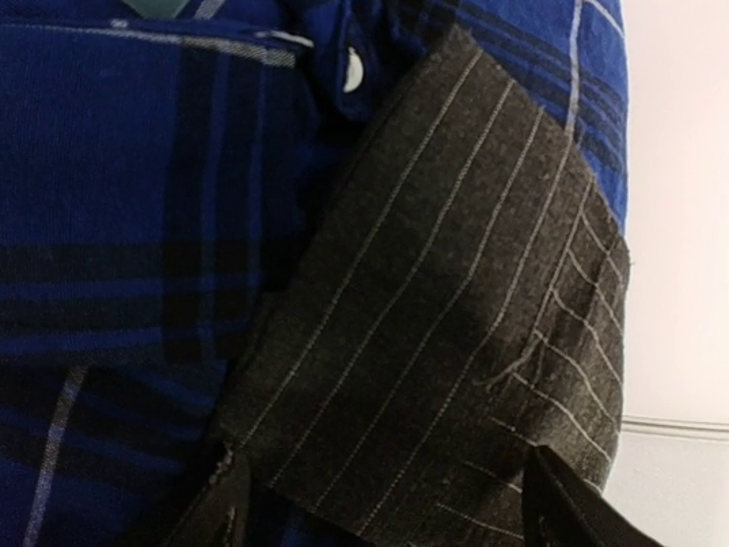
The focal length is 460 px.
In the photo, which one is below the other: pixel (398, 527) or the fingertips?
pixel (398, 527)
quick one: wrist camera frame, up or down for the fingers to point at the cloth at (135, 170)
up
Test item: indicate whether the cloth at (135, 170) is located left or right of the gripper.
left
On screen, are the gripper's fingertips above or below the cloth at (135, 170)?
below
